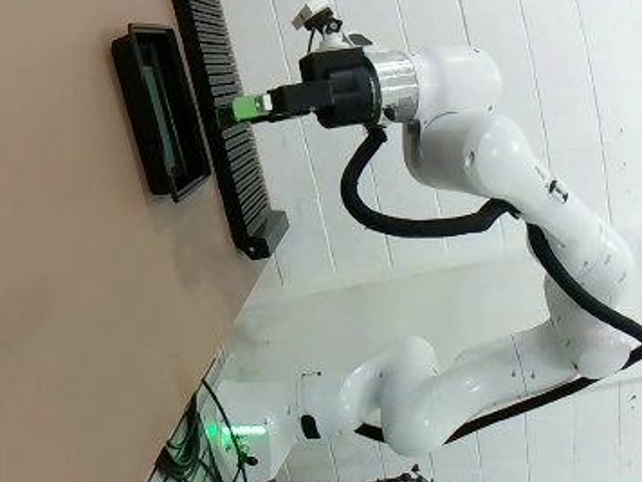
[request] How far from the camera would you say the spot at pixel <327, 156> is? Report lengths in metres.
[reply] About 2.1 meters.
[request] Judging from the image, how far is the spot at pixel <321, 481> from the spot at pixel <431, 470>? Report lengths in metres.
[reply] About 0.4 meters.
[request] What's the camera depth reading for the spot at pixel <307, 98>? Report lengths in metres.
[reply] About 0.7 meters.
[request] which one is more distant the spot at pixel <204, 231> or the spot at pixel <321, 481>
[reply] The spot at pixel <321, 481>.
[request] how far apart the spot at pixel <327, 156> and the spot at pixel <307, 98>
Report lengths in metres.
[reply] About 1.4 meters.
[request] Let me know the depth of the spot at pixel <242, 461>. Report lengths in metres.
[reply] About 1.0 meters.
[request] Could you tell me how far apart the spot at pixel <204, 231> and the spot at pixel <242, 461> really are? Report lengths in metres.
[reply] About 0.5 meters.
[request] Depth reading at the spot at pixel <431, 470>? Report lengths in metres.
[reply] About 2.4 meters.
